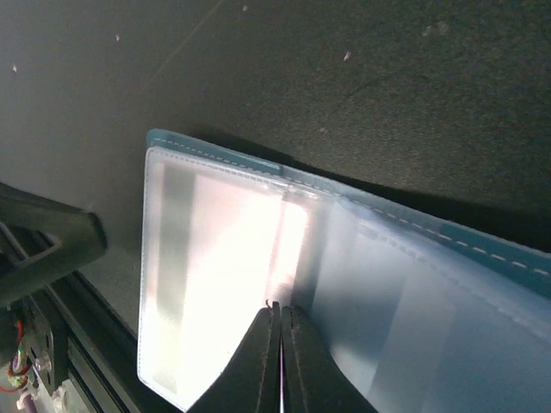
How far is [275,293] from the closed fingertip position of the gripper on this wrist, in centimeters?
0.9

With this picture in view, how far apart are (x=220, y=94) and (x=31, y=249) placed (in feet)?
0.85

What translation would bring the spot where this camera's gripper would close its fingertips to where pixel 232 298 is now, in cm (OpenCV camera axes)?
(-1.5, -0.5, 1.0)

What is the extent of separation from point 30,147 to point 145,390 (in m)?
0.19

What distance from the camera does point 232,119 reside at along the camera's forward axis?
0.10 meters

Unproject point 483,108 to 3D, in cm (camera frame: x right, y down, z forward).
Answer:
(4.0, -1.8, 6.2)

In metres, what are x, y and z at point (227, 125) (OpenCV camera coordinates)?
(-0.014, -0.026, 0.107)

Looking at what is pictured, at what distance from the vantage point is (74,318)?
0.23 meters

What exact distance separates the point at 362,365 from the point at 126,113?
0.13 m

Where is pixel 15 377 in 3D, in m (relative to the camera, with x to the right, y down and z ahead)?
(-0.216, 0.143, 0.281)

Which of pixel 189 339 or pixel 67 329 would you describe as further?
pixel 67 329

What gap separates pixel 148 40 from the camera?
0.13 meters

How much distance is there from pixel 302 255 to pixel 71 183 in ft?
0.57

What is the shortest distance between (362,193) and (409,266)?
0.064 ft

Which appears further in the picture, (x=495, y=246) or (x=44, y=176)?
(x=44, y=176)

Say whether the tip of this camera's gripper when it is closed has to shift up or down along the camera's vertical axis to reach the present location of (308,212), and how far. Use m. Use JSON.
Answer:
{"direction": "up", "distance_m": 0.032}

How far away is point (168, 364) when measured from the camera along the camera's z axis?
0.438ft

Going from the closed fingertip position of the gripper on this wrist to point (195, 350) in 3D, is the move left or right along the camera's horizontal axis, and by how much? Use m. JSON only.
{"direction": "left", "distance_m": 0.030}

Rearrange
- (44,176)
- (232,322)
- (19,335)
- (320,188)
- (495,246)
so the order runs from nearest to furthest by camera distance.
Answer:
1. (495,246)
2. (320,188)
3. (232,322)
4. (44,176)
5. (19,335)

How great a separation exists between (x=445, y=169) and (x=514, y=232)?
17 mm

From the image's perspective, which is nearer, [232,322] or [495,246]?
[495,246]

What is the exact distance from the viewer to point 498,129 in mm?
61

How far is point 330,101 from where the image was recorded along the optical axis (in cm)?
8.3

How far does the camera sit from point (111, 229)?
0.17 m

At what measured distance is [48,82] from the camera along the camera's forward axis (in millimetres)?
203

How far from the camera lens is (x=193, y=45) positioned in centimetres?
11.3

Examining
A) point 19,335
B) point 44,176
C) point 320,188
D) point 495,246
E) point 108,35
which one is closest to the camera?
point 495,246
